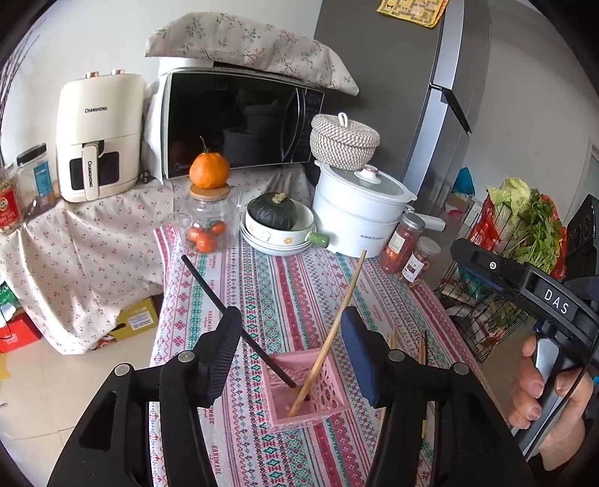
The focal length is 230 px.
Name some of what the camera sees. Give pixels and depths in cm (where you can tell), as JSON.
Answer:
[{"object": "glass jar", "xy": [210, 221]}, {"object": "black chopstick", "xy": [264, 357], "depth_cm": 21.3}, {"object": "wooden chopstick", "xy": [330, 333]}, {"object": "pink basket", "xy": [322, 397], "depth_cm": 23.8}, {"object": "patterned tablecloth", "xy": [292, 285], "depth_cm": 44.3}, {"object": "microwave", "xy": [240, 124], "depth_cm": 49.0}]

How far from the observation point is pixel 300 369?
0.809 ft

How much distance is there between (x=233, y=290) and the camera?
0.401 metres

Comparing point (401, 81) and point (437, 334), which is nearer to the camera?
point (437, 334)

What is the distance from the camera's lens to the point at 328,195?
49.2 cm

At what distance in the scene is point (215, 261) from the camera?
0.446 metres

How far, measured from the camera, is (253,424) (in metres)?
0.229

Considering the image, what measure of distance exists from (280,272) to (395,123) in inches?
23.97

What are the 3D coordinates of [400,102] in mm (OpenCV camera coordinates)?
(350, -491, 571)

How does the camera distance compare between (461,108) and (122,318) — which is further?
(461,108)

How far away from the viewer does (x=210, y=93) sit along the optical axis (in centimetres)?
38.5

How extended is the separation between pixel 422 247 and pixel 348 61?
2.427 ft

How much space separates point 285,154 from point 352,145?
9.98 inches

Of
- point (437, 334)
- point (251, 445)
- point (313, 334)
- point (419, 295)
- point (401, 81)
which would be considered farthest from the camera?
point (401, 81)

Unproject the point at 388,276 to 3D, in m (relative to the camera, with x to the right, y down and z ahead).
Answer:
(0.233, 0.057, 0.525)

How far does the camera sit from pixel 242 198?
26.42 inches

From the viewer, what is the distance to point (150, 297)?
0.550 m

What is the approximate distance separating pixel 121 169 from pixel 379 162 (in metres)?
0.773
